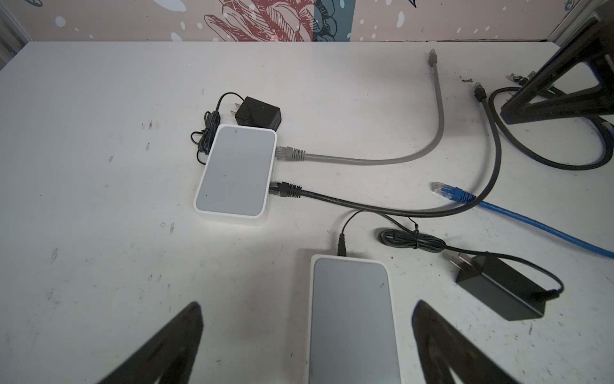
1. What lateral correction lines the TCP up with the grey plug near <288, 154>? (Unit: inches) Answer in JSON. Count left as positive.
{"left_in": 0.7}
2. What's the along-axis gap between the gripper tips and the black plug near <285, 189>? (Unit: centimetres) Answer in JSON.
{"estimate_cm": 15.2}
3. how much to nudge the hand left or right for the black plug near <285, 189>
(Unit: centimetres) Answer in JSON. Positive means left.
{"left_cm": 1.9}
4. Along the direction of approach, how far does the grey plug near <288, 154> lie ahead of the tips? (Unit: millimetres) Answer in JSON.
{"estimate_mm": 200}
